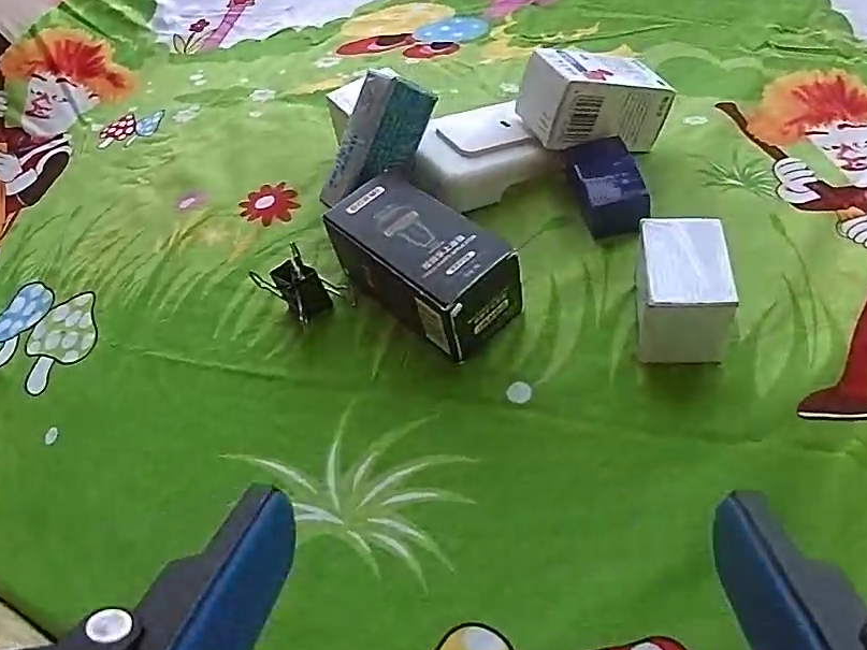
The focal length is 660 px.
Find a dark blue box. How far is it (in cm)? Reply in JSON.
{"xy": [608, 189], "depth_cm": 30.0}
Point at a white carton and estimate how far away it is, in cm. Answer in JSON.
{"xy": [687, 288], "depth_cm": 23.9}
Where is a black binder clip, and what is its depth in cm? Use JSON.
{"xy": [297, 285], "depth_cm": 28.2}
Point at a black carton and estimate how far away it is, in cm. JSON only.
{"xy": [425, 282], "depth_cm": 25.2}
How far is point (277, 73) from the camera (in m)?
0.45
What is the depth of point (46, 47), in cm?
43.4
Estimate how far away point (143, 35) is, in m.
0.50
